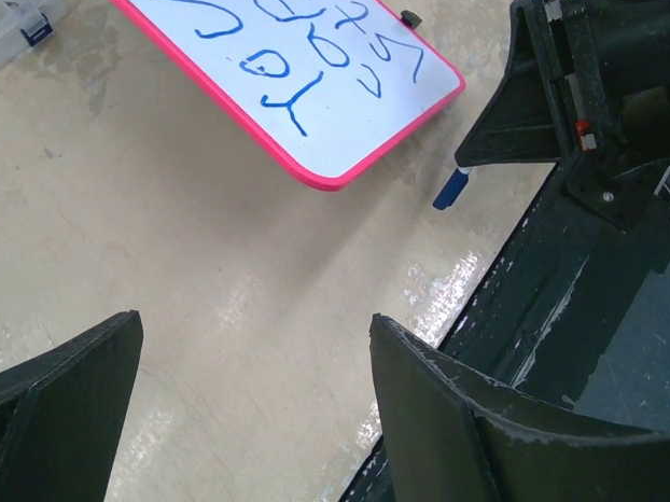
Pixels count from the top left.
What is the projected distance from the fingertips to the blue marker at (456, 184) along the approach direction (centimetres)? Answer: 20.4 centimetres
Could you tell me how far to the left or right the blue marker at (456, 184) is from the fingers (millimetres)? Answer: 152 millimetres right
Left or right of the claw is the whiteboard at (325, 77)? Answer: right
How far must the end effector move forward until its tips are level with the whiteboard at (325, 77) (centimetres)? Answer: 20.0 centimetres
